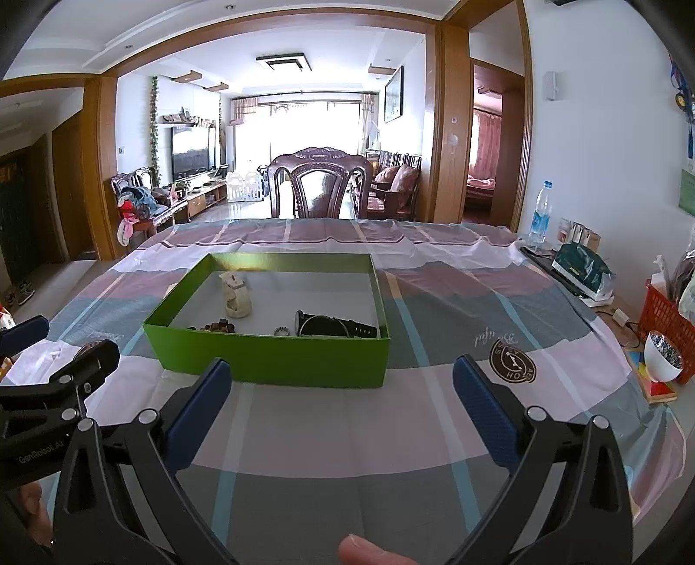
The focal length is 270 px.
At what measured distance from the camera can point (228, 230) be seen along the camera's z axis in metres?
0.73

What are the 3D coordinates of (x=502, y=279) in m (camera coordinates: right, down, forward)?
(0.343, -0.008, 0.505)

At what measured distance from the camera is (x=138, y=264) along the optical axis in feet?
1.76

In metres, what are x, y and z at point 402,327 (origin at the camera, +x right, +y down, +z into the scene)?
(0.085, 0.063, 0.372)

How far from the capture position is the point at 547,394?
242 millimetres

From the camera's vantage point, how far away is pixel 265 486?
171 millimetres

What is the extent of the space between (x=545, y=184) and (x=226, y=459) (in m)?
1.08

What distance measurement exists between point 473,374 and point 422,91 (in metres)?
3.12

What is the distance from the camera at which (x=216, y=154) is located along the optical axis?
4666mm

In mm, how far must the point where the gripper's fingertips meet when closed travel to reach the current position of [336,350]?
119

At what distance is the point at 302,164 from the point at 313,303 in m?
0.83

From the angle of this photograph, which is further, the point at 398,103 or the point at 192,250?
the point at 398,103

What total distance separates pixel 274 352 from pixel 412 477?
175mm

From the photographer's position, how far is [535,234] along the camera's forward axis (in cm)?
76.6

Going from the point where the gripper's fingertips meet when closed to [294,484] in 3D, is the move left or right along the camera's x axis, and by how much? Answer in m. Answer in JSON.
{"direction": "left", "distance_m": 0.042}

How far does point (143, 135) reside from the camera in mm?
2510

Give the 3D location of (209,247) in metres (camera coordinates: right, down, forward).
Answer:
(-0.345, -0.092, 0.623)

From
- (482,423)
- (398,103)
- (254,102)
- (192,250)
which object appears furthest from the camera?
(254,102)

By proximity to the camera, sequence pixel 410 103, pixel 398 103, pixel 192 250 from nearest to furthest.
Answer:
pixel 192 250, pixel 410 103, pixel 398 103

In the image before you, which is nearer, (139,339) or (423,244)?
(139,339)

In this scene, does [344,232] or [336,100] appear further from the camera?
[336,100]

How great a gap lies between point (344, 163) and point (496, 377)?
0.99 m

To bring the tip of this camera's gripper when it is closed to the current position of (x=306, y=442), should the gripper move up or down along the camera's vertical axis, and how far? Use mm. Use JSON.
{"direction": "down", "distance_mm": 111}

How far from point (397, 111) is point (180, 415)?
13.893ft

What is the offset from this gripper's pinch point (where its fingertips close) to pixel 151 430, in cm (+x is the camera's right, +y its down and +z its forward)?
(-5.8, 0.8, -7.4)

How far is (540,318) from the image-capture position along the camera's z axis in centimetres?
37.8

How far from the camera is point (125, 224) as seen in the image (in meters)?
2.21
